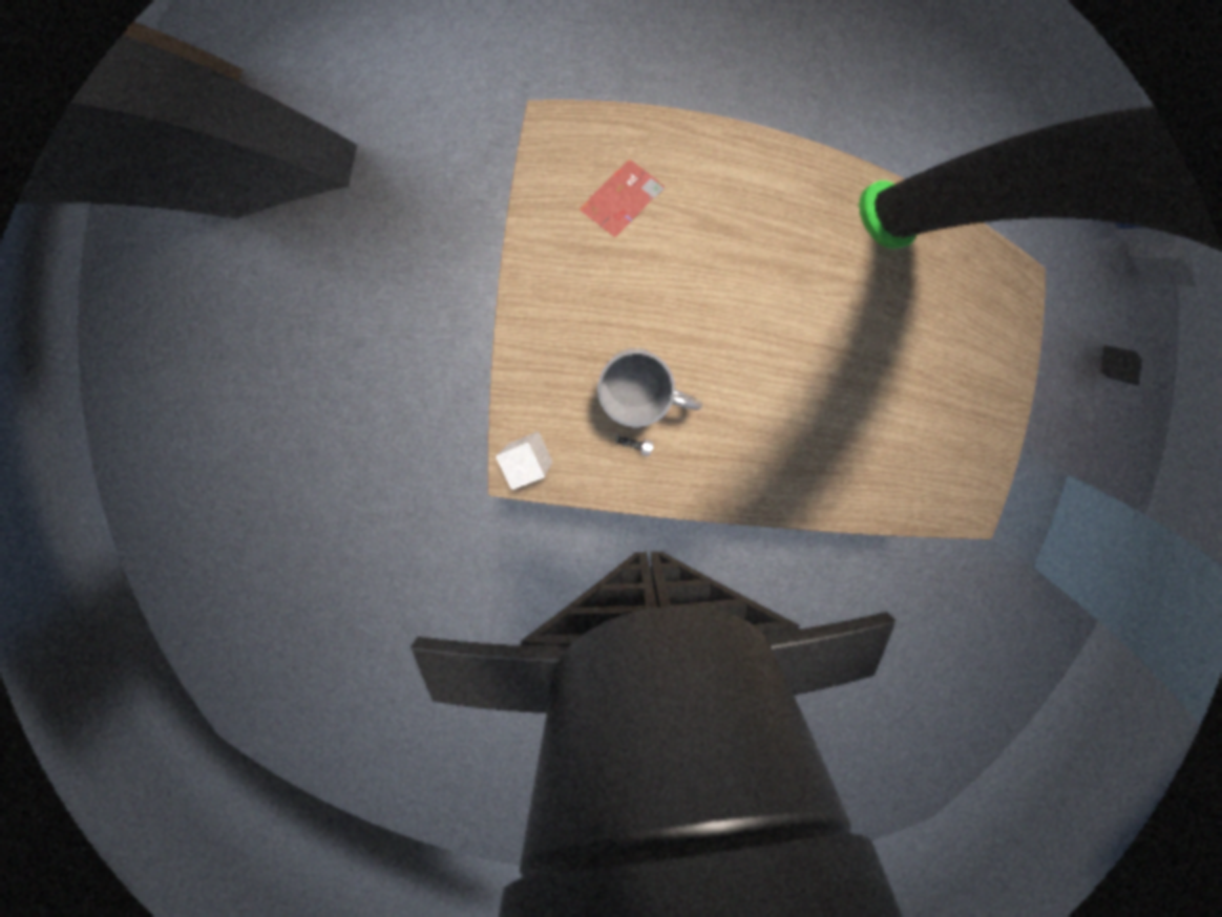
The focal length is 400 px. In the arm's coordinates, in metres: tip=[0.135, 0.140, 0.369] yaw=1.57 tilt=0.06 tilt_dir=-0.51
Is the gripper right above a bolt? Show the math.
Bolt: at (636, 444)
Going straight down, the gripper lands at: (634, 412)
Gap right in the image ≈ 0.002 m
Gap up in the image ≈ -0.033 m
Image right, in the arm's axes = (cos(yaw), sin(yaw)) = (cos(1.57), sin(1.57)) = (0.001, 1.000)
Image up, in the arm's axes = (-sin(yaw), cos(yaw)) = (-1.000, 0.001)
Move = gap right × image right + gap up × image up = 0.002 × (0.001, 1.000) + (-0.033) × (-1.000, 0.001) = (0.033, 0.002) m
New position = tip + move = (0.135, 0.140) + (0.033, 0.002) = (0.168, 0.142) m
Length of the move = √(0.033² + 0.002²) = 0.033 m
Lined up (within 0.02 m)? 0.033 ≥ 0.02, so no
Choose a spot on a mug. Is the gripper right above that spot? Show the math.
Mug: at (640, 388)
Going straight down, the gripper lands at: (634, 412)
Gap right in the image ≈ 0.008 m
Gap up in the image ≈ 0.028 m
Image right, in the arm's axes = (cos(yaw), sin(yaw)) = (cos(1.57), sin(1.57)) = (0.001, 1.000)
Image up, in the arm's axes = (-sin(yaw), cos(yaw)) = (-1.000, 0.001)
Move = gap right × image right + gap up × image up = 0.008 × (0.001, 1.000) + 0.028 × (-1.000, 0.001) = (-0.028, 0.008) m
New position = tip + move = (0.135, 0.140) + (-0.028, 0.008) = (0.107, 0.148) m
Length of the move = √((-0.028)² + 0.008²) = 0.029 m
Lined up (within 0.02 m)? 0.029 ≥ 0.02, so no
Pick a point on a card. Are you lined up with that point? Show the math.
Card: at (621, 197)
Going straight down, the gripper lands at: (634, 412)
Gap right in the image ≈ -0.006 m
Gap up in the image ≈ 0.248 m
Image right, in the arm's axes = (cos(yaw), sin(yaw)) = (cos(1.57), sin(1.57)) = (0.001, 1.000)
Image up, in the arm's axes = (-sin(yaw), cos(yaw)) = (-1.000, 0.001)
Move = gap right × image right + gap up × image up = -0.006 × (0.001, 1.000) + 0.248 × (-1.000, 0.001) = (-0.248, -0.006) m
New position = tip + move = (0.135, 0.140) + (-0.248, -0.006) = (-0.113, 0.134) m
Length of the move = √((-0.248)² + (-0.006)²) = 0.248 m
Lined up (within 0.02 m)? 0.248 ≥ 0.02, so no
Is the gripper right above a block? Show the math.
Block: at (524, 461)
Going straight down, the gripper lands at: (634, 412)
Gap right in the image ≈ -0.118 m
Gap up in the image ≈ -0.039 m
Image right, in the arm's axes = (cos(yaw), sin(yaw)) = (cos(1.57), sin(1.57)) = (0.001, 1.000)
Image up, in the arm's axes = (-sin(yaw), cos(yaw)) = (-1.000, 0.001)
Move = gap right × image right + gap up × image up = -0.118 × (0.001, 1.000) + (-0.039) × (-1.000, 0.001) = (0.039, -0.118) m
New position = tip + move = (0.135, 0.140) + (0.039, -0.118) = (0.174, 0.022) m
Length of the move = √(0.039² + (-0.118)²) = 0.124 m
Lined up (within 0.02 m)? 0.124 ≥ 0.02, so no
